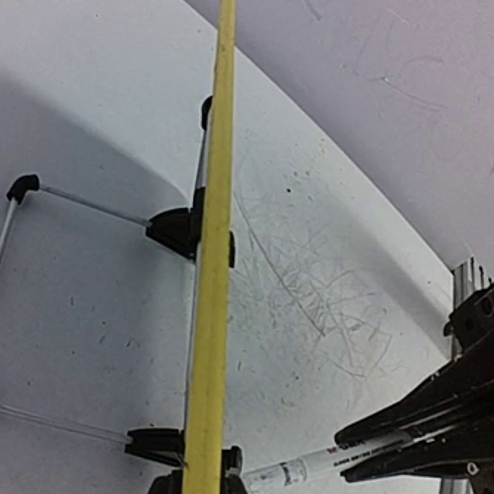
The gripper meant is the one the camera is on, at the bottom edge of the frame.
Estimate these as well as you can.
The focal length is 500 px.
gap between jaw tips and the yellow strip? (in cm) Return JSON. -> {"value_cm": 2.9}
